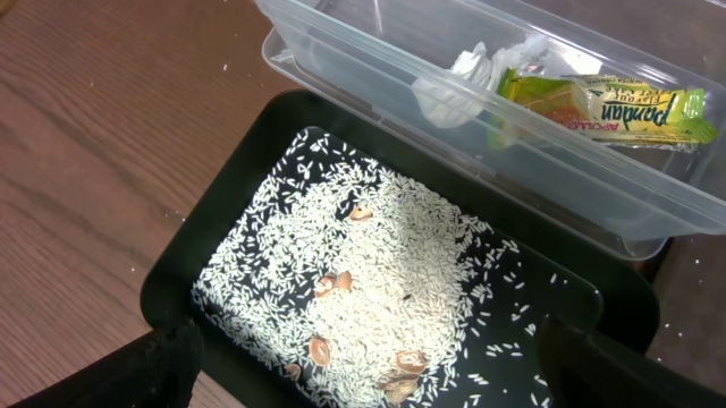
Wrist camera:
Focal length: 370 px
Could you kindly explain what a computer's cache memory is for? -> Cache memory keeps frequently used data close to the processor so it can be reached quickly.
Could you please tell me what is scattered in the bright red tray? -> The tray is black; it holds white grains.
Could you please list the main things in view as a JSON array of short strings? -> ["black tray", "white rice-like grains", "brown shell-like pieces", "clear plastic container", "crumpled white tissue", "green and yellow snack packet", "brown wooden surface", "dark gripper fingers"]
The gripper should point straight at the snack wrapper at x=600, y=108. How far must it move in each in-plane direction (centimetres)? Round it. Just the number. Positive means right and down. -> (+16, -2)
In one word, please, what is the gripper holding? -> Nothing
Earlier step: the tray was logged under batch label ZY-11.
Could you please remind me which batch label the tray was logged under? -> The tray was logged under batch label ZY-11.
